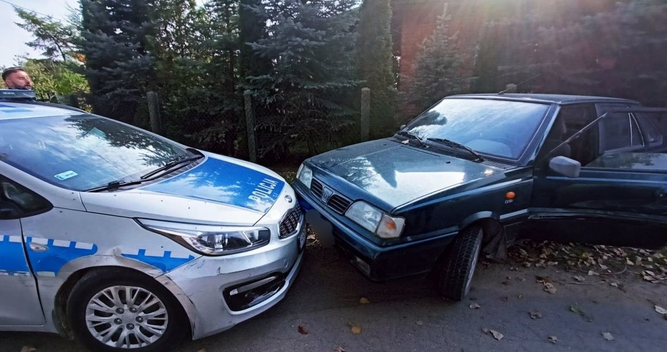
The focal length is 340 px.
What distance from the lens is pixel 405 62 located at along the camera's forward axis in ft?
38.1

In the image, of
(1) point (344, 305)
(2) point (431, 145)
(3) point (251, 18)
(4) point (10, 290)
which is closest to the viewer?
(4) point (10, 290)

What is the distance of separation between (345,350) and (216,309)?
0.92 m

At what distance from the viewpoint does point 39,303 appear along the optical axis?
208 centimetres

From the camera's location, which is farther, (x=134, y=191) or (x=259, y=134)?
(x=259, y=134)

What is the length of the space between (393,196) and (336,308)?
1.05m

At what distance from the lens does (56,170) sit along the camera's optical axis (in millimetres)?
2234

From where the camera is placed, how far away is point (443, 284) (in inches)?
109

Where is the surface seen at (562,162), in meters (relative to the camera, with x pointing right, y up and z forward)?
(1.90, 0.11, 2.85)

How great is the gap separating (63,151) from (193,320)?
1552 mm

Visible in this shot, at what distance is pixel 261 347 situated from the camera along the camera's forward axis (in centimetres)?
238

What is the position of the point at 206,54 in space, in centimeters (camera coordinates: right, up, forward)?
(-262, 250, 709)

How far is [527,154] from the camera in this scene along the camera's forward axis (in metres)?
2.99

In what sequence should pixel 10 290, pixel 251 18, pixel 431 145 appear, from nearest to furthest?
pixel 10 290 < pixel 431 145 < pixel 251 18

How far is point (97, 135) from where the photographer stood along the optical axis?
2.90 m

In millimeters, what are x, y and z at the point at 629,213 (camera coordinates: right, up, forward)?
(2664, -341, 3090)

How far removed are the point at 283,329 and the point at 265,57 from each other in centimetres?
528

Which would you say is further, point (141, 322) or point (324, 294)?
point (324, 294)

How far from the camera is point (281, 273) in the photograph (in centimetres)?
248

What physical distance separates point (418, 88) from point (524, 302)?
519 centimetres

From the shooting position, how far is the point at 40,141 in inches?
96.7

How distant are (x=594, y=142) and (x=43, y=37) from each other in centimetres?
2336

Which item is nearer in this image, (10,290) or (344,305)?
(10,290)
